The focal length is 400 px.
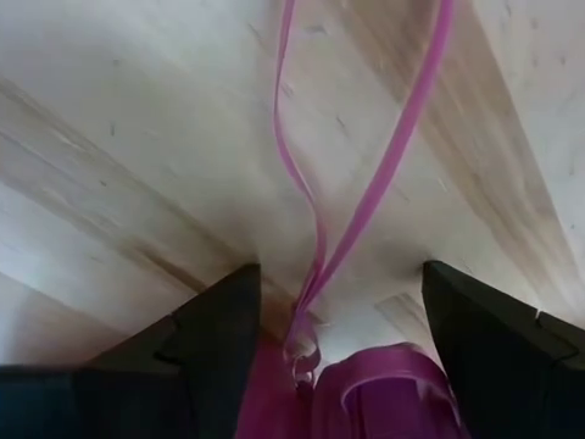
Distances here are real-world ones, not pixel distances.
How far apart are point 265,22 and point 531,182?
0.066 meters

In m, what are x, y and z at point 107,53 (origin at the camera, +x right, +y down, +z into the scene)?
(-0.032, -0.029, 0.069)

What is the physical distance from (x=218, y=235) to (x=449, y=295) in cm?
5.7

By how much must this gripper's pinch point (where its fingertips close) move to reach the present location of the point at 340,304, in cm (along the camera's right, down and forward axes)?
(-0.2, 0.8, 1.1)

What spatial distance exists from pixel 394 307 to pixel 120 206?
82 mm

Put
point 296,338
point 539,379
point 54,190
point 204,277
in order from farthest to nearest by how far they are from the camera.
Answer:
point 296,338, point 204,277, point 54,190, point 539,379

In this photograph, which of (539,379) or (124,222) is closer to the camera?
(539,379)

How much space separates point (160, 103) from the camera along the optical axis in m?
0.076

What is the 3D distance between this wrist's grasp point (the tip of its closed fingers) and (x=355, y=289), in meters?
0.007

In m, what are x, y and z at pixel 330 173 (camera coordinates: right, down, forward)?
(0.008, -0.010, 0.086)

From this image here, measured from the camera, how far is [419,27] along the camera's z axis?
0.064m

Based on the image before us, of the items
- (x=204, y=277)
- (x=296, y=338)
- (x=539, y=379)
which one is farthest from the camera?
(x=296, y=338)

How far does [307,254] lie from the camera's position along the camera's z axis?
0.105m

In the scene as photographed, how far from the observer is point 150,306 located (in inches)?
4.88

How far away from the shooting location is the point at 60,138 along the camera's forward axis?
0.269 ft

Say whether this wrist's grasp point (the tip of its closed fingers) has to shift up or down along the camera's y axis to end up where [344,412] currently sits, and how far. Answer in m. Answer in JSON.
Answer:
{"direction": "down", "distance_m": 0.030}

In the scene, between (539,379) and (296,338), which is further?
(296,338)

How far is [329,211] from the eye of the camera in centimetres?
9.4

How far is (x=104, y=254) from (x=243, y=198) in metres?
0.044

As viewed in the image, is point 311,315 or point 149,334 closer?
point 149,334

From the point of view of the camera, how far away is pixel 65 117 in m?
0.078

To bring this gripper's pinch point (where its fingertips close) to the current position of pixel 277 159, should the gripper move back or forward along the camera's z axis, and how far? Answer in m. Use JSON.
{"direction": "back", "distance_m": 0.025}

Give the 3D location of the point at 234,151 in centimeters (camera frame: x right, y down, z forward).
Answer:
(-1.2, -1.4, 8.3)

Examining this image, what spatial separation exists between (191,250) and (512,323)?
7.5cm

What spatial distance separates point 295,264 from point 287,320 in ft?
0.091

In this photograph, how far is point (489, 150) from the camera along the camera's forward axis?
0.080m

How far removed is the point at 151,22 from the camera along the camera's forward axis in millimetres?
65
